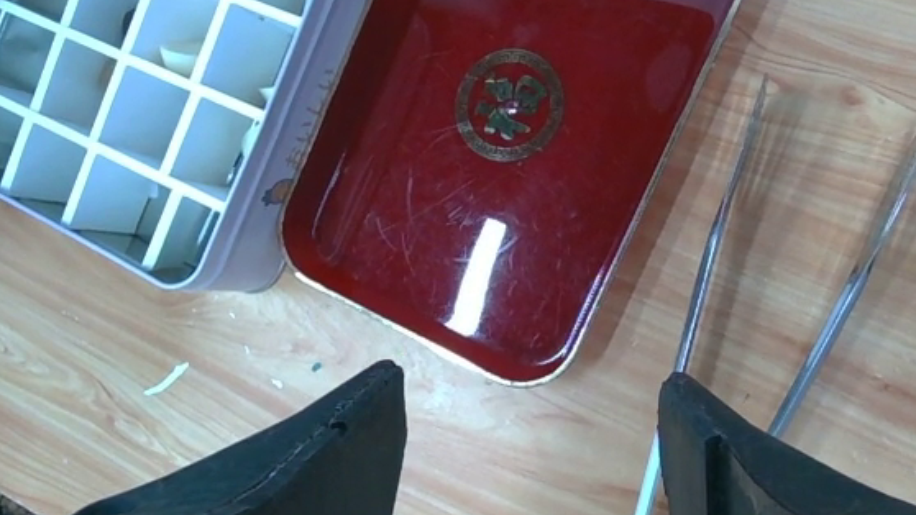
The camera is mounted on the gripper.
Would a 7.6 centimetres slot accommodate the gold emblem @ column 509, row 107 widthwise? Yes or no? yes
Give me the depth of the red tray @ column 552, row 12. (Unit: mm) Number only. 341
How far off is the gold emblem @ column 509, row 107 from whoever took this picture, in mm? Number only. 344
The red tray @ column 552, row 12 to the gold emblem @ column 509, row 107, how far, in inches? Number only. 2.0
